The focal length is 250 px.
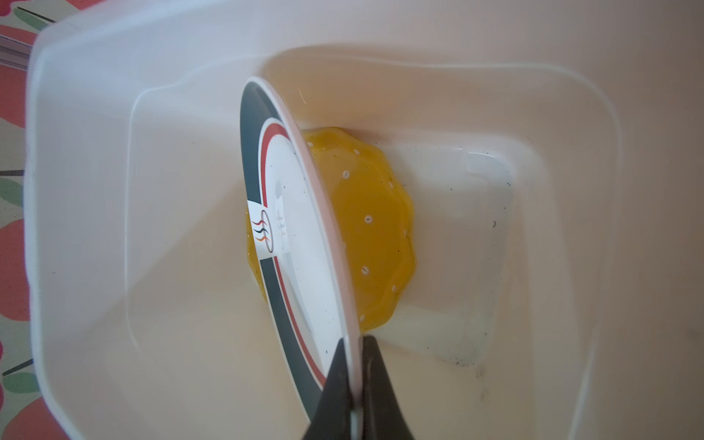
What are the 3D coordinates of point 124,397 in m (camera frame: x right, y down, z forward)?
(-0.165, 0.124, 0.178)

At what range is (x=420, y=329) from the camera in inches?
9.30

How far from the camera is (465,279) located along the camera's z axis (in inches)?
8.60

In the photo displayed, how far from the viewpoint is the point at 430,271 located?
23.1 cm

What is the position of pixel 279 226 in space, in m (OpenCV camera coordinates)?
(-0.052, 0.009, 0.177)

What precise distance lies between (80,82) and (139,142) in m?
0.048

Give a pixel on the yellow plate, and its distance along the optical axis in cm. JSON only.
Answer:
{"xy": [374, 228], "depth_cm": 21.6}

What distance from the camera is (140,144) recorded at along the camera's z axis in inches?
8.10

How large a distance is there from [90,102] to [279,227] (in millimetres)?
158

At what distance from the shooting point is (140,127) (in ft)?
0.661

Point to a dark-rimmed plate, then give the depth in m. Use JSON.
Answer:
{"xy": [293, 213], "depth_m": 0.151}

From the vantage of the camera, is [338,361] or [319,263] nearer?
[338,361]

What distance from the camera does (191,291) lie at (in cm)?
25.9

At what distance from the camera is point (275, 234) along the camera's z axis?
18.5cm

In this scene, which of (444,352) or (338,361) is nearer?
(338,361)

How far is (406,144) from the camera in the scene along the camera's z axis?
0.233 meters

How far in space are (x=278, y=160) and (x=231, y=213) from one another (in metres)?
0.172

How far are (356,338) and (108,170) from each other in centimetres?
23.7

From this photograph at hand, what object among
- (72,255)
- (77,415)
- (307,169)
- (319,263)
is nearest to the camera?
(307,169)
